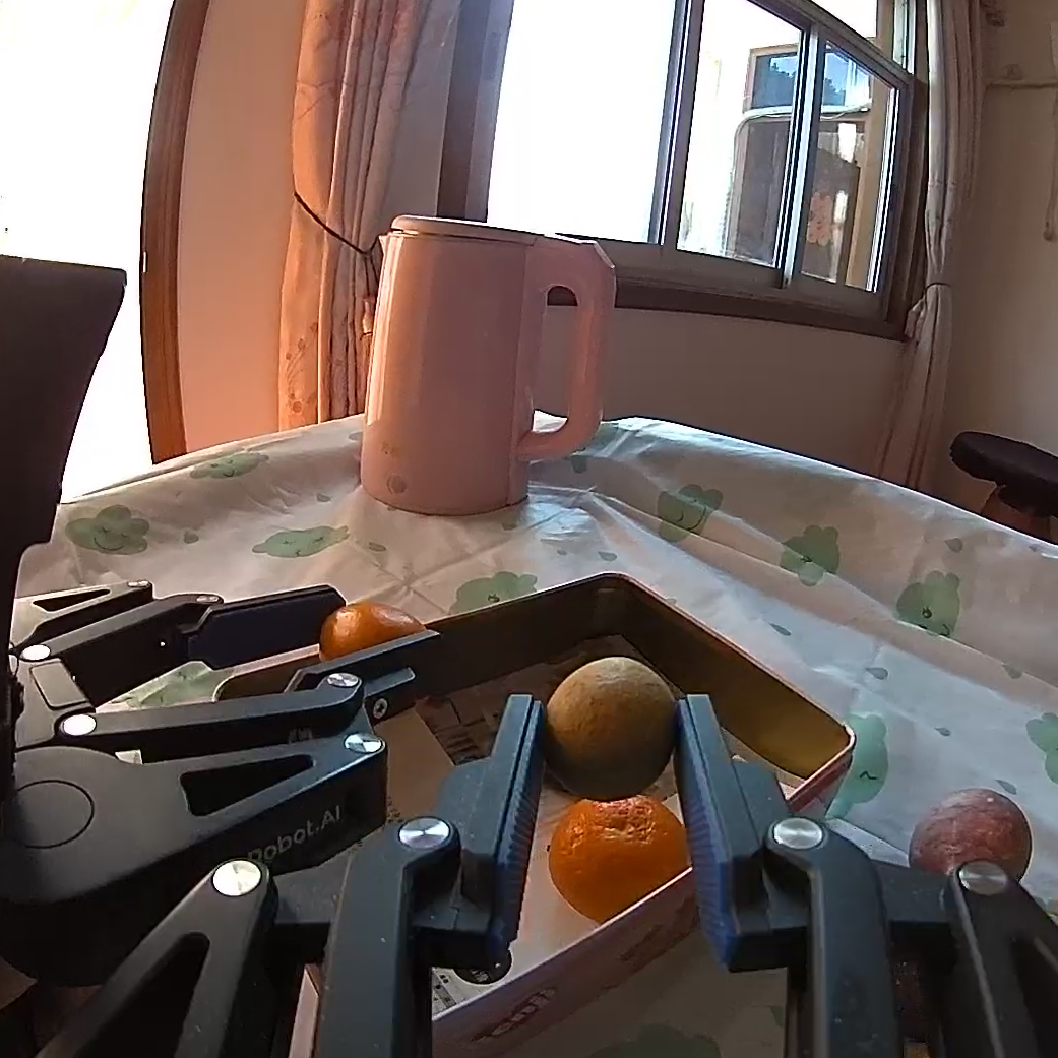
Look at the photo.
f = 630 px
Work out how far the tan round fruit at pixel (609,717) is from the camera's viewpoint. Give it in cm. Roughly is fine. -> ~11 centimeters
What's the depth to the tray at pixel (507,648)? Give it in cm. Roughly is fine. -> ~28 centimeters
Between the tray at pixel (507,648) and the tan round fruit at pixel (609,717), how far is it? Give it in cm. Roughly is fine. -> ~18 centimeters
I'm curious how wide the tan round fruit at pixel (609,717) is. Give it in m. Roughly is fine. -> ~0.02 meters
